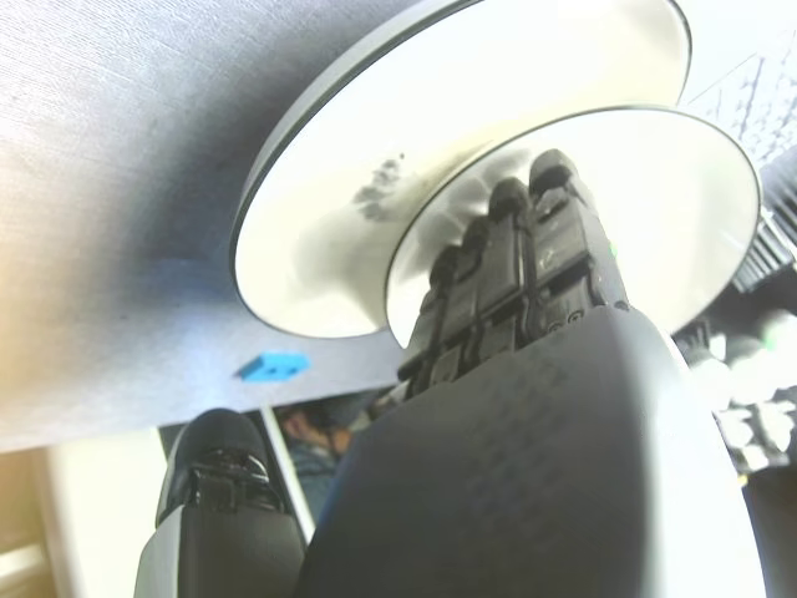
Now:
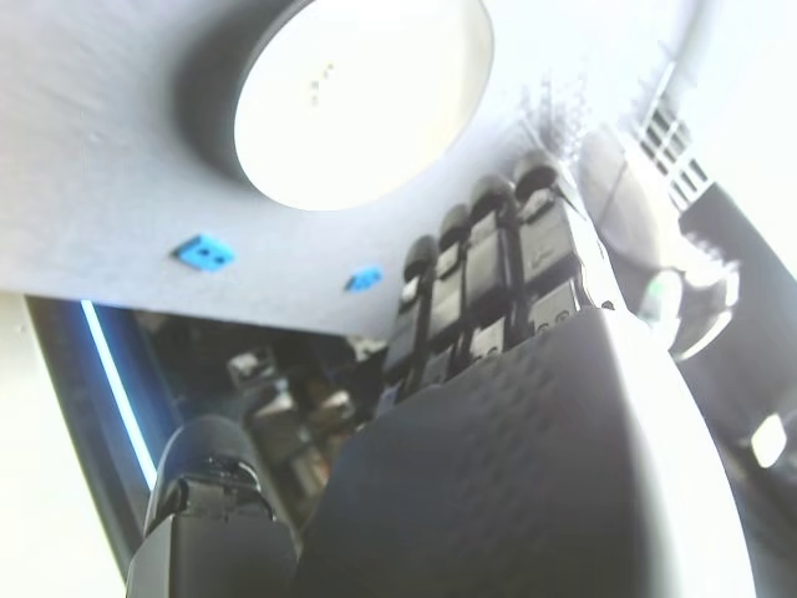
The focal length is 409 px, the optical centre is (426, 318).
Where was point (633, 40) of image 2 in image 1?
out of view
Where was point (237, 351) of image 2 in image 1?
hidden
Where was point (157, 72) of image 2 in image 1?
[124, 238]
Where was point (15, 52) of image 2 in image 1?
out of view
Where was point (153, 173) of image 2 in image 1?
[178, 326]
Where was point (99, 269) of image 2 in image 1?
[155, 406]
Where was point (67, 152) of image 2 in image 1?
[52, 341]
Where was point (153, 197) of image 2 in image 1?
[189, 344]
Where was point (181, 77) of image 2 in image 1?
[163, 233]
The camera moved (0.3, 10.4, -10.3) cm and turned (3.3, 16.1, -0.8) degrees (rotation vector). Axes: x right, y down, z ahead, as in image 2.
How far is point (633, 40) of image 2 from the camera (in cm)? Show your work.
Match in image 1: out of view, so can't triangulate
Depth by eye ≈ 42.0 cm
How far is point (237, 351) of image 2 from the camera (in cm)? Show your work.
Match in image 1: hidden, so can't triangulate
Depth by eye ≈ 163.5 cm
